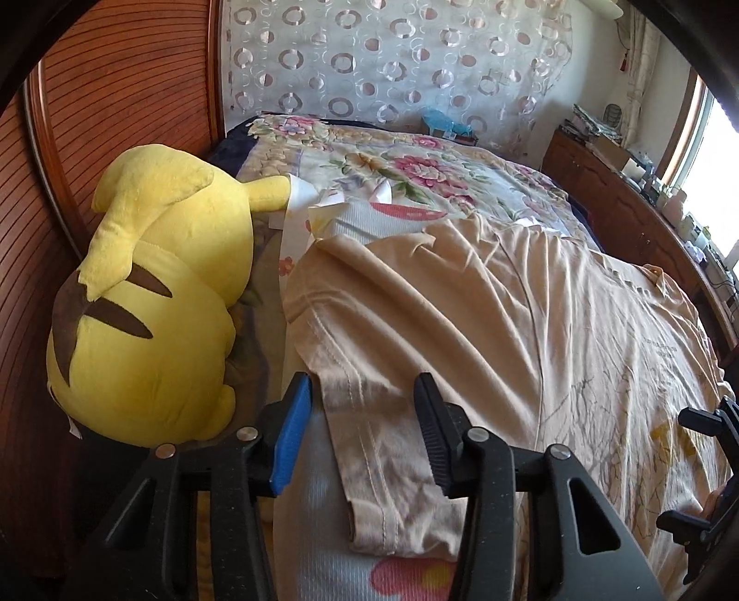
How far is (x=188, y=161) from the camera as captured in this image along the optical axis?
9.06 inches

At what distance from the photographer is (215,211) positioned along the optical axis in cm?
29.7

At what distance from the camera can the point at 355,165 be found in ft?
2.608

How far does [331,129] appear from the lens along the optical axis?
3.076ft

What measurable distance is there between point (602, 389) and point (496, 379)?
0.094 m

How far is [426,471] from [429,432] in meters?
0.028

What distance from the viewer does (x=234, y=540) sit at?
1.60 inches

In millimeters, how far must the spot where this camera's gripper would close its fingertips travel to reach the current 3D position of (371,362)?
12

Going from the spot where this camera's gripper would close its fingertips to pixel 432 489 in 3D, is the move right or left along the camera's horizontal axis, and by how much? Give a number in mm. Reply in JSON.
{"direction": "right", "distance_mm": 30}

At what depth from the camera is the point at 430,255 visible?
0.566 feet

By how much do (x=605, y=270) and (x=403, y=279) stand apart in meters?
0.247

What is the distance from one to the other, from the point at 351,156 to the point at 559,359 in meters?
0.880

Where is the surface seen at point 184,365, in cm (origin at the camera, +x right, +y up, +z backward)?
(-17.3, -5.2, -23.6)

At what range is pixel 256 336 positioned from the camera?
387 millimetres

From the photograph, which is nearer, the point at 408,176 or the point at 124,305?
the point at 124,305

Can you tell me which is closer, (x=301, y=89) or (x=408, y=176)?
(x=408, y=176)

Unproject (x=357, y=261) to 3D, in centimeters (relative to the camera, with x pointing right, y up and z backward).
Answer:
(-0.2, 2.8, -15.9)

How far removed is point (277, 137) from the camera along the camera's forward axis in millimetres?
798

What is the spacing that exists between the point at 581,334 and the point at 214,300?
0.365 metres

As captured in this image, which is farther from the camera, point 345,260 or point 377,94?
point 377,94

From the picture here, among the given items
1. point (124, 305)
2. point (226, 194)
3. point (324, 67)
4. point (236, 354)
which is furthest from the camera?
point (324, 67)

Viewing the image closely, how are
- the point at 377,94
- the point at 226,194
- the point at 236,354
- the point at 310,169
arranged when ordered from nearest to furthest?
the point at 226,194 < the point at 236,354 < the point at 310,169 < the point at 377,94

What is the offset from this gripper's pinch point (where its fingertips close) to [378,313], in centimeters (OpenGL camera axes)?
(0.9, 3.4, -1.6)

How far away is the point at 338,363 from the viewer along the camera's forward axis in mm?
129

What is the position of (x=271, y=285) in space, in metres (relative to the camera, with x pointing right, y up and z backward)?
(-0.141, 0.040, -0.430)

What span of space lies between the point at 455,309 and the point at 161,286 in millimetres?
276

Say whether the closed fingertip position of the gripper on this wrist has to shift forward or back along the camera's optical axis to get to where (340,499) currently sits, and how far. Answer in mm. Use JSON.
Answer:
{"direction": "back", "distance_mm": 36}
